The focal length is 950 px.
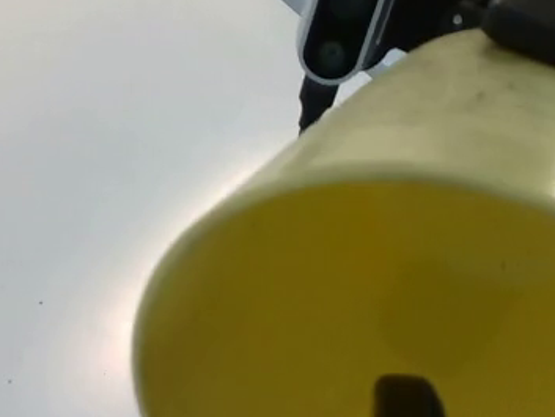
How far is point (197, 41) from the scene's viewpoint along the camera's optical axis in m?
0.774

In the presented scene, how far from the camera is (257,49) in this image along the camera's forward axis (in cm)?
85.1

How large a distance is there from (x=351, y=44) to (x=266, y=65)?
0.554 meters

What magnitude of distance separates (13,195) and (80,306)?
0.070 m

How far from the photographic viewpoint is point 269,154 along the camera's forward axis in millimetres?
732

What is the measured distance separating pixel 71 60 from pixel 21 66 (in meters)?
0.051

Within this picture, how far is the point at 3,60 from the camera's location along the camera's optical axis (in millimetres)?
565

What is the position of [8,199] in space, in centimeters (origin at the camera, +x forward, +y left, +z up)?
(48.7, 13.8, 0.5)

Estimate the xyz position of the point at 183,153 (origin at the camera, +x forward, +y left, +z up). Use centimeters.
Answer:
(64.1, 6.4, 3.7)

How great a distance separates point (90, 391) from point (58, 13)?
306mm

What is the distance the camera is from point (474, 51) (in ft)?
0.572

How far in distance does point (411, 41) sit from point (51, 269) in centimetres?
24.9

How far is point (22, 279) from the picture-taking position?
45.7 centimetres

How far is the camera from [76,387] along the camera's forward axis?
435 millimetres

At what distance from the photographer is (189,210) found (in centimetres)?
59.9

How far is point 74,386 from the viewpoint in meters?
0.435

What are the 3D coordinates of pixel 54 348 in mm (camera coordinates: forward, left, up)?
(441, 104, -65)
